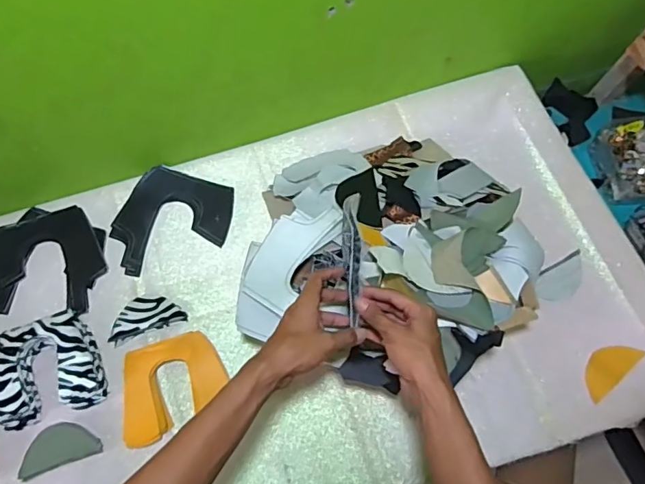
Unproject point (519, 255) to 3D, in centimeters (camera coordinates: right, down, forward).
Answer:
(26.9, 1.6, 72.9)

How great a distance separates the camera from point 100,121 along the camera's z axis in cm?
71.1

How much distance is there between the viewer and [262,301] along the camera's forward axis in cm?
67.3

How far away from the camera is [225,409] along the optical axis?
1.536 ft

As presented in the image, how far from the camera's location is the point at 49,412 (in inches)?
27.83

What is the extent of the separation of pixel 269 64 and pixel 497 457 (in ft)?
2.136

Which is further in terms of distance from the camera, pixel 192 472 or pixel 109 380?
pixel 109 380

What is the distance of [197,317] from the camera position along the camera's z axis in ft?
2.543

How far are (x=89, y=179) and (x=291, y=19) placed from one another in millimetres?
437

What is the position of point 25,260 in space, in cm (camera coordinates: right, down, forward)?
(-48.9, 3.0, 76.8)

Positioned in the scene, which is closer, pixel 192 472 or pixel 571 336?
pixel 192 472

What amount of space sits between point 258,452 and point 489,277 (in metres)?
0.405

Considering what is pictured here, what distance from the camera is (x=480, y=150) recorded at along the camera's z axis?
897mm

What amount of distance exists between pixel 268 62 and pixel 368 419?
0.543 metres

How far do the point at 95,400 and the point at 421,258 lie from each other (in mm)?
515

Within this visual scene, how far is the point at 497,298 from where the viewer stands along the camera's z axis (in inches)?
27.97

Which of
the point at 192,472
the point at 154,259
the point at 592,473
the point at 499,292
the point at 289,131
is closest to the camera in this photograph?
the point at 192,472

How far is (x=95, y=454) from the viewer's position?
0.684 meters

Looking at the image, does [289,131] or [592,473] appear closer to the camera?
[289,131]

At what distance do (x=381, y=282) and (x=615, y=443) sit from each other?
1.189 metres

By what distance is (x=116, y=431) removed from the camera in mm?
697

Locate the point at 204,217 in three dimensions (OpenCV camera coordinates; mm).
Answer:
(-203, -42, 831)

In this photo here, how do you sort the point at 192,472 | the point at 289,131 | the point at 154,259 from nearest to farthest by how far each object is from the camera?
1. the point at 192,472
2. the point at 154,259
3. the point at 289,131
